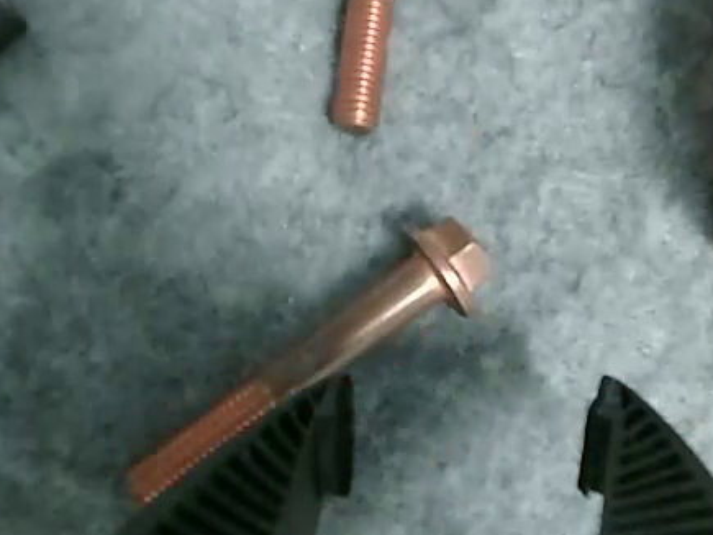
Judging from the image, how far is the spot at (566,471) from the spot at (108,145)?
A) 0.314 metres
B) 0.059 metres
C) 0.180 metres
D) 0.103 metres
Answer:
D
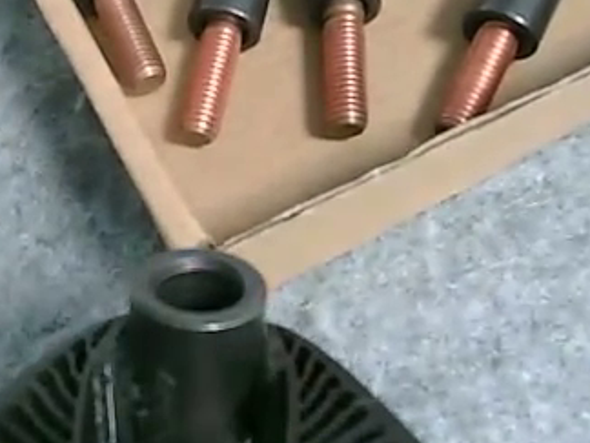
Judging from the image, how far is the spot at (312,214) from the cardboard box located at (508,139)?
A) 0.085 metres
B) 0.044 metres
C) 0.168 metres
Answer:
B
